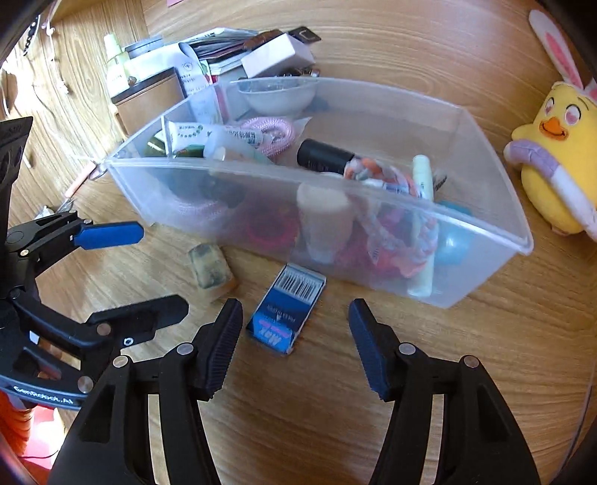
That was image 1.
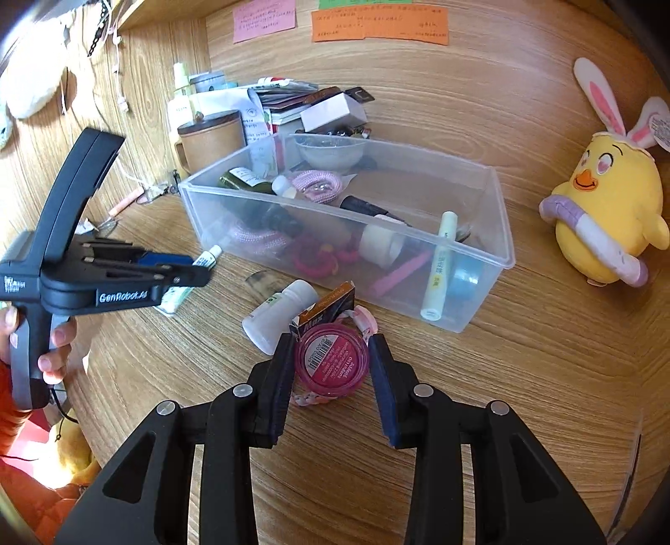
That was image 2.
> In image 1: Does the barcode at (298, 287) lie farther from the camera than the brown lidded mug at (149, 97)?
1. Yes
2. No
2
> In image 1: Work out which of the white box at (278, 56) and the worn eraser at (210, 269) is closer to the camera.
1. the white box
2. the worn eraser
2
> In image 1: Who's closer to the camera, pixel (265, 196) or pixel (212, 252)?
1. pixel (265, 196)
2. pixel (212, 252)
1
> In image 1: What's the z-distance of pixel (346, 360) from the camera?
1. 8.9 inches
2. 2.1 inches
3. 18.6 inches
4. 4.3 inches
4
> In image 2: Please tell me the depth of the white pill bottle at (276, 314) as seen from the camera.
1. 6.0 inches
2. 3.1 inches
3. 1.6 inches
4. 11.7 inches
1
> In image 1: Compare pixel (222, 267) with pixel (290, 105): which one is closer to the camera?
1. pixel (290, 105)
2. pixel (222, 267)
2
